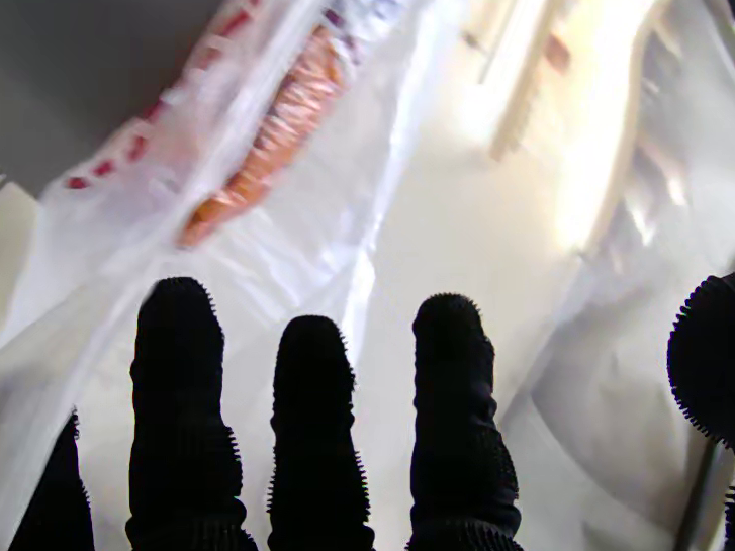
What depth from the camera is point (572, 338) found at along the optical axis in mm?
680

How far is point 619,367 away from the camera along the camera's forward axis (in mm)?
785

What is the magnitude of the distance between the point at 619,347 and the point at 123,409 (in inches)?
25.45

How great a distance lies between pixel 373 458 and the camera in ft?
1.814

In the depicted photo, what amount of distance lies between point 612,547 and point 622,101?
2.111ft

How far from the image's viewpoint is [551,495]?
70.6cm

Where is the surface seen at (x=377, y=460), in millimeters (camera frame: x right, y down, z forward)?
(10, 189, 554)

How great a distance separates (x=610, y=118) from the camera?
82.0 cm

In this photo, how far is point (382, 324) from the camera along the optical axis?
0.582 metres

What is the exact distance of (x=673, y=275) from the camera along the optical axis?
35.33 inches

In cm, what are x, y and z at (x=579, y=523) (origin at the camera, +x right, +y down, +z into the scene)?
(28.4, 33.3, 73.0)

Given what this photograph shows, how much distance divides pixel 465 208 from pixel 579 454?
37.0 cm

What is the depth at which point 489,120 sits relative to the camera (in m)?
0.724

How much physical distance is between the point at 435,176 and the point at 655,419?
51.2 cm

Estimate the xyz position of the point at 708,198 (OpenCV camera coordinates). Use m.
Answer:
(0.596, -0.133, 0.992)

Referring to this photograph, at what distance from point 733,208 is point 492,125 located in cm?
59.6

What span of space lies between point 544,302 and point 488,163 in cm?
18.4

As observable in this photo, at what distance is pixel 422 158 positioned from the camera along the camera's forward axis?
659 millimetres
